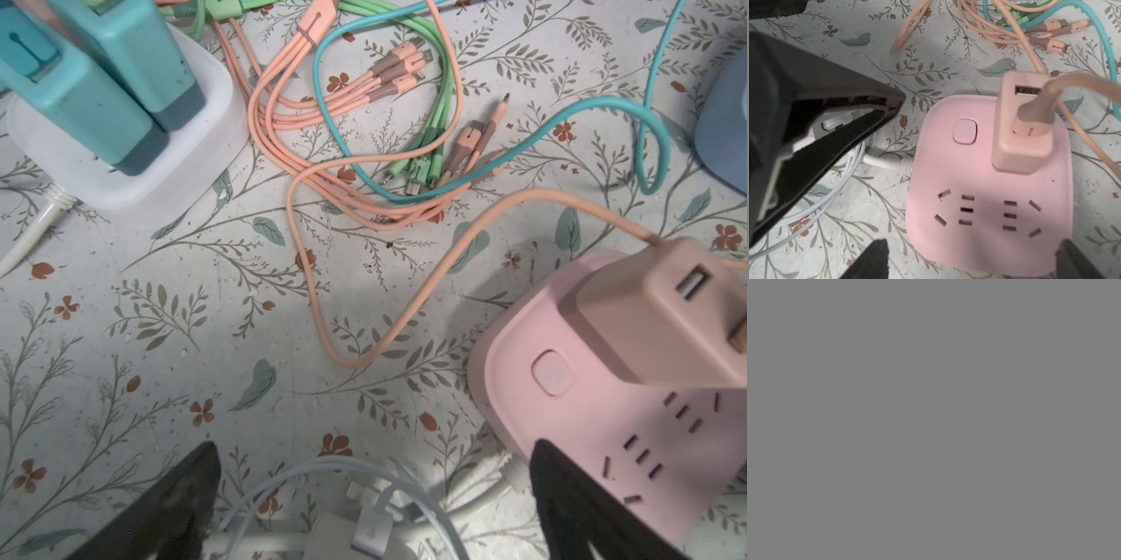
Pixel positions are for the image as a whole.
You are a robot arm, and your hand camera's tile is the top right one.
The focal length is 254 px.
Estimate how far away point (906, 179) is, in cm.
18.4
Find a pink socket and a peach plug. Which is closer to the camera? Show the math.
Pink socket: at (976, 252), depth: about 13.9 cm
Peach plug: at (1021, 139), depth: about 11.4 cm
Depths: 11.4 < 13.9
Closer to the camera: peach plug
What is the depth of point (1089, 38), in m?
0.226
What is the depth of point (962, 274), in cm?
16.2
